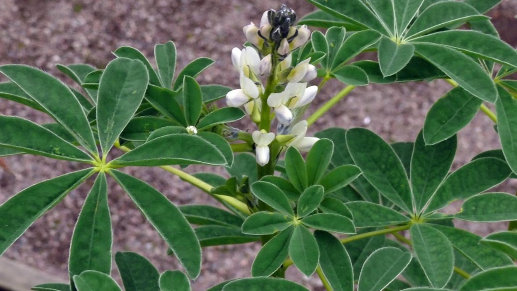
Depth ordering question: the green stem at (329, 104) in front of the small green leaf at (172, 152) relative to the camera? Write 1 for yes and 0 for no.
0
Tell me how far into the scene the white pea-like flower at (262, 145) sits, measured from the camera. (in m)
Approximately 0.348 m.
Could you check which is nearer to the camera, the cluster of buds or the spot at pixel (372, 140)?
The cluster of buds.
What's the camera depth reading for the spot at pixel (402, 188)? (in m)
Approximately 0.396 m.
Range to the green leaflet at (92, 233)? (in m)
Approximately 0.339 m.
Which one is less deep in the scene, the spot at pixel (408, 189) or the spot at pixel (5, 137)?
The spot at pixel (5, 137).
